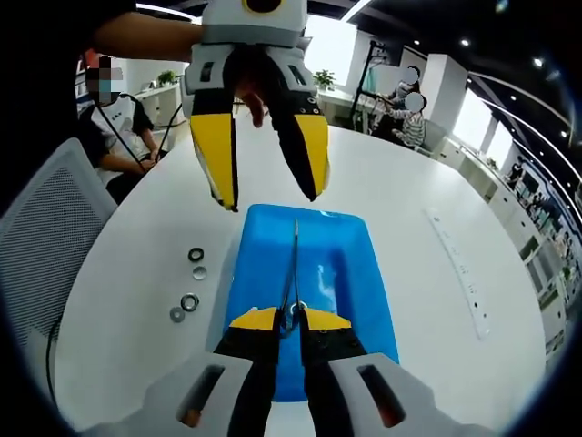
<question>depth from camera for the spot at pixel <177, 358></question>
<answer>11 centimeters</answer>
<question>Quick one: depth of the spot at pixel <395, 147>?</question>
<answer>63 centimeters</answer>
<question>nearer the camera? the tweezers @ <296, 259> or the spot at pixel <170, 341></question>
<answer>The spot at pixel <170, 341></answer>
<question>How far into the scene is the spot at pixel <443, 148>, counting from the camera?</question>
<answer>236 centimeters</answer>
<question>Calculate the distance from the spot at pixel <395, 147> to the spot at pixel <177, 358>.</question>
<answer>83 centimeters</answer>
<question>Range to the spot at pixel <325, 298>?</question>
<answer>18 centimeters</answer>
